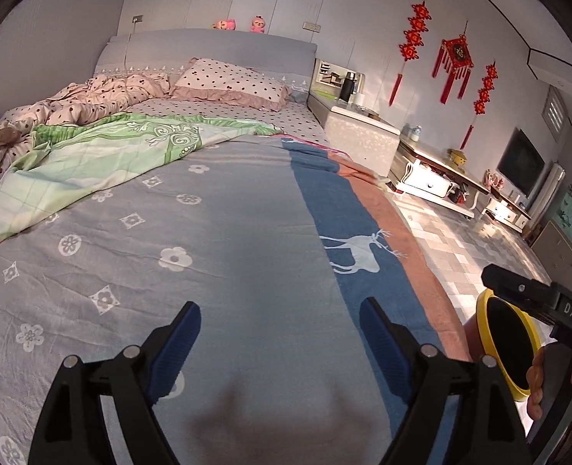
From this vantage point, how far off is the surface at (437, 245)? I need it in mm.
About 1523 mm from the camera.
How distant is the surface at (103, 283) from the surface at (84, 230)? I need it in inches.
Looks like 4.9 in.
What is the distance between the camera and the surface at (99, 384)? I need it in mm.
I'd estimate 49 mm.
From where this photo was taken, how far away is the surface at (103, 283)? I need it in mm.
Roughly 233 mm.
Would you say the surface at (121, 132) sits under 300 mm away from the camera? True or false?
false
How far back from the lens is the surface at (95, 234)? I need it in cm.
It's roughly 28.4 cm from the lens.
